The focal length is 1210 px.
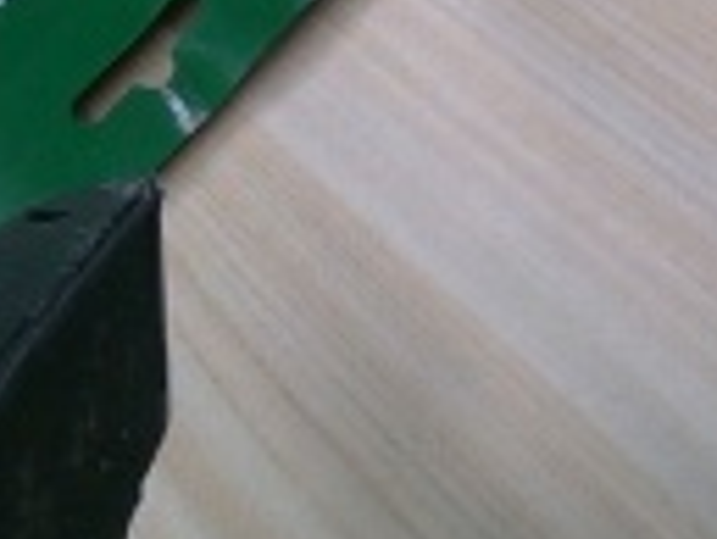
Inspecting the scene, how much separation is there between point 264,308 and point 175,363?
13mm

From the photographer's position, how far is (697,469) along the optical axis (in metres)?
0.137

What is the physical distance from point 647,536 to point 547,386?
21mm

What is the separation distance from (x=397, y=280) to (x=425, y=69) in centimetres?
3.3

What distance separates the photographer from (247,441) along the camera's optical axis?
5.89 inches

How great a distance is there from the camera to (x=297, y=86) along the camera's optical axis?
6.78 inches

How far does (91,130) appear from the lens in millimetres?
171

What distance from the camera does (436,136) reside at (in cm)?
16.4

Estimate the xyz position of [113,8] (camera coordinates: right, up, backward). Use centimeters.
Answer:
(-3.5, 3.8, -17.6)

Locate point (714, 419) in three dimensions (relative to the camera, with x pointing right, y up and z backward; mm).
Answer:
(41, -17, -139)

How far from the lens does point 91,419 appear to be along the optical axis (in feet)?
0.273

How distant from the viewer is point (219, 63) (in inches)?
6.73

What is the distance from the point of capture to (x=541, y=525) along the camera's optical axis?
0.138 metres

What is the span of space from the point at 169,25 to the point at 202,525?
71 millimetres

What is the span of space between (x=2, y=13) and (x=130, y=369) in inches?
4.16

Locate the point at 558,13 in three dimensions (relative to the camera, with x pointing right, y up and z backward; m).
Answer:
(0.029, 0.037, -0.169)

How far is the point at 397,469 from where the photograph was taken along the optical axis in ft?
0.474

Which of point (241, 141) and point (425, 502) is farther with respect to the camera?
point (241, 141)

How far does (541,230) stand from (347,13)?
0.154ft
